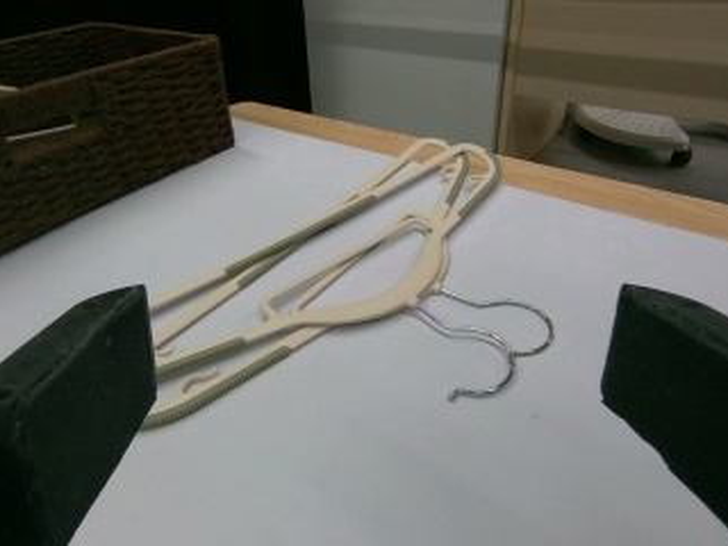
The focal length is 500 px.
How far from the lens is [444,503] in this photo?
22.5 centimetres

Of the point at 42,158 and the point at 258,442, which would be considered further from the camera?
the point at 42,158

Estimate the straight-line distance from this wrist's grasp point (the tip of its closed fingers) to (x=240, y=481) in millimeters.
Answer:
168

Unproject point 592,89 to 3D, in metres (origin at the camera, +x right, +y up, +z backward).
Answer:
(0.612, 0.493, -1.362)

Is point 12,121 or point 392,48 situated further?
point 392,48

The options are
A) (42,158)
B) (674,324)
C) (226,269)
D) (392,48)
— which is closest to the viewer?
(674,324)

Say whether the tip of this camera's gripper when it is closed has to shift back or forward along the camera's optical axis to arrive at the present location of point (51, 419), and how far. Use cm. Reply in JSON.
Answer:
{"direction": "back", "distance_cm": 5.5}

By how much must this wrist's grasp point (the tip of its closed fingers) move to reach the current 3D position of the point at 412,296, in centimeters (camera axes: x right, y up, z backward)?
(3.0, -0.9, -22.0)

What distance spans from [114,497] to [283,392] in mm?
98

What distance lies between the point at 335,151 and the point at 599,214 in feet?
0.88

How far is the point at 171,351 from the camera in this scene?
308 millimetres

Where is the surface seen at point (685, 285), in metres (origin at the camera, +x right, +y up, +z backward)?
(0.209, -0.008, -0.334)

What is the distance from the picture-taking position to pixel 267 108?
0.70 metres

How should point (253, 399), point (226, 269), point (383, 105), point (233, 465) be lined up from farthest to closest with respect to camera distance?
point (383, 105) → point (226, 269) → point (253, 399) → point (233, 465)

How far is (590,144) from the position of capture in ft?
6.23

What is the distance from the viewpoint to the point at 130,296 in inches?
3.02

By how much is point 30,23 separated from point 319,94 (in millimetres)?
994

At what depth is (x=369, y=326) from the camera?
1.047 ft

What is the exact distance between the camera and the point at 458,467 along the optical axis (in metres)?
0.24

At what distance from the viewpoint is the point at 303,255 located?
386 millimetres

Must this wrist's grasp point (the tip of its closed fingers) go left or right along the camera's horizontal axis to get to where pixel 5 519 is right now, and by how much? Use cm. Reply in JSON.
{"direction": "left", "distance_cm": 4.3}

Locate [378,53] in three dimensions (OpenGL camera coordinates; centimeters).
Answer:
(4.6, 71.9, -162.1)

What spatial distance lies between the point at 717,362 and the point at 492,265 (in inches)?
11.58

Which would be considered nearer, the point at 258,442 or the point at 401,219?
the point at 258,442

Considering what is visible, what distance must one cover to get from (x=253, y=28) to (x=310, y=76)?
390mm

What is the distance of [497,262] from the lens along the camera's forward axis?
36.4 centimetres

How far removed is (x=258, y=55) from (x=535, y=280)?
138.7cm
